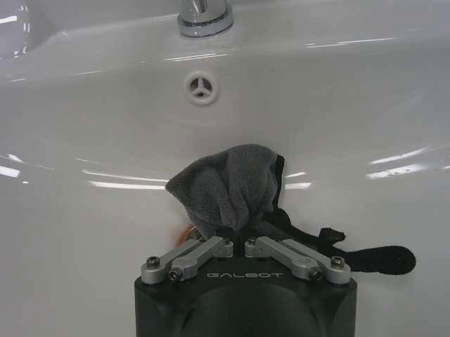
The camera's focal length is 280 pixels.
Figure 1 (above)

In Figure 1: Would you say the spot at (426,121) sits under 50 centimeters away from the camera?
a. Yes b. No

a

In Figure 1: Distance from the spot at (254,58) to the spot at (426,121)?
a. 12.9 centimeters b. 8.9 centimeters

a

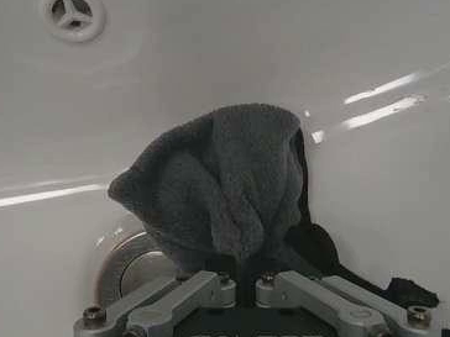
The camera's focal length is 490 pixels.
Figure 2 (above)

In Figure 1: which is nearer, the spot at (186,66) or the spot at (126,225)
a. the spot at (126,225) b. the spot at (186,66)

b

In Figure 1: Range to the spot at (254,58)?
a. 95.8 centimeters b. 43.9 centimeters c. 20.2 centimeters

c

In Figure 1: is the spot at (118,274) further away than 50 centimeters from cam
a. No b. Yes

a

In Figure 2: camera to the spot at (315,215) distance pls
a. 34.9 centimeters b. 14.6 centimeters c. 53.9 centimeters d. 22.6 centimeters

d

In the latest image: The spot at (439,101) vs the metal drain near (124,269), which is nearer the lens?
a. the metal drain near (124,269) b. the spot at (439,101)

b

